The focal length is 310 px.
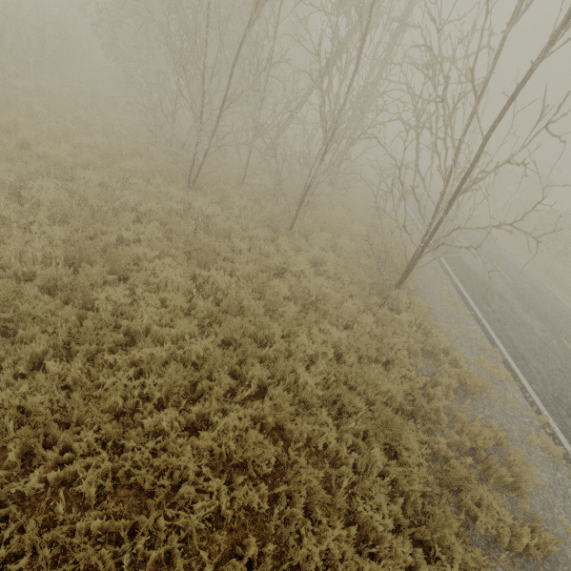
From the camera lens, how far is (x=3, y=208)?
21.2ft

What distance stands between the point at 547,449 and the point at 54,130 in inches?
618

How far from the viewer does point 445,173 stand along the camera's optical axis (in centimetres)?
722

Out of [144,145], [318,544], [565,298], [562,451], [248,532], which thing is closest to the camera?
[318,544]

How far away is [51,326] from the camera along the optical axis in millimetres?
5051

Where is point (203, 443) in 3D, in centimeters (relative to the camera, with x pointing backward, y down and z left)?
(-438, 224, 116)

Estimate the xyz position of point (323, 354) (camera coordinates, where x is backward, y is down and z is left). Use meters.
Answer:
(-6.63, 1.49, -0.84)

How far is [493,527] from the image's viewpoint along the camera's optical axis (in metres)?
4.94

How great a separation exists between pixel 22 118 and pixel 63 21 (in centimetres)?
1212

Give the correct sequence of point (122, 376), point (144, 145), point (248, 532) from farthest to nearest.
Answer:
point (144, 145) → point (122, 376) → point (248, 532)

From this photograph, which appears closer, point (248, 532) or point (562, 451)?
point (248, 532)

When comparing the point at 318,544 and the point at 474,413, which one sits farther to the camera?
the point at 474,413

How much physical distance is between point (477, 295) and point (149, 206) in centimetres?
1163

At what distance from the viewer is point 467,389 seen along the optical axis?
24.0 ft

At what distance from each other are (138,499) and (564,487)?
811 cm

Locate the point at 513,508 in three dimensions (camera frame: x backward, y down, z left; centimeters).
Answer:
(-546, 404, -414)

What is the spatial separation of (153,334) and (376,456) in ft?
14.6

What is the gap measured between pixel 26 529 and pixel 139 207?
6498 millimetres

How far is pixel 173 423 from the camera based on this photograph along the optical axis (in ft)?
15.0

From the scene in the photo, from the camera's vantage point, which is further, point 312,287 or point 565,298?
point 565,298

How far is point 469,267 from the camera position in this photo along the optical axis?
13364 millimetres

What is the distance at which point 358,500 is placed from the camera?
14.6 feet

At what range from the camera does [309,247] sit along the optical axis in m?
9.81
